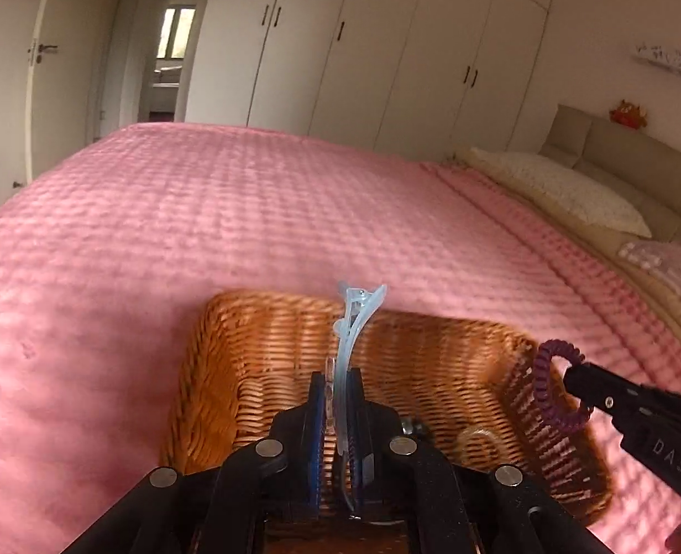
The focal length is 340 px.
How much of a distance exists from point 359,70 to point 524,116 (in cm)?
121.7

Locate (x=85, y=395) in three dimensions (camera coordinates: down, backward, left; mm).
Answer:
(81, -179, 180)

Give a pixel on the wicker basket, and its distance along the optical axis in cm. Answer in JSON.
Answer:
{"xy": [204, 352], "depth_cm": 18.2}

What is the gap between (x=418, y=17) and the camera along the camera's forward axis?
153.5 centimetres

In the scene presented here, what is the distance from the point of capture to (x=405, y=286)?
0.42 metres

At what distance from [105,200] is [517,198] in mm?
1199

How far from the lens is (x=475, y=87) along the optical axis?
1.84 m

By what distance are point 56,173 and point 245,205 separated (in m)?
0.43

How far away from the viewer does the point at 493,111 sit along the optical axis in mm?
1960

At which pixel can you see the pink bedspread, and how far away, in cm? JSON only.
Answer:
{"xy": [171, 219], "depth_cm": 41.6}

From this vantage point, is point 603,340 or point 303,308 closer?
point 303,308

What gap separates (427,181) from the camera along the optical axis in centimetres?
105.0

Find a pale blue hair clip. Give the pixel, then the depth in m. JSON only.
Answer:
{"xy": [351, 330], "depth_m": 0.140}

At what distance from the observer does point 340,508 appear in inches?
6.11

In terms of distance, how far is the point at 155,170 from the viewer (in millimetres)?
563

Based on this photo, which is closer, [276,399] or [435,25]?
[276,399]

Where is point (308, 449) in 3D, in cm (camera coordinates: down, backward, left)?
(4.5, -8.0, 0.8)

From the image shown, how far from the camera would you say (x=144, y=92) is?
291.1 centimetres

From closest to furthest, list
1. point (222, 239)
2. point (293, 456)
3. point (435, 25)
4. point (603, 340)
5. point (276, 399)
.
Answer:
point (293, 456), point (276, 399), point (222, 239), point (603, 340), point (435, 25)

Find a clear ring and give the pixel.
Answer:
(476,443)

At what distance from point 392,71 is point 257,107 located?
800 mm
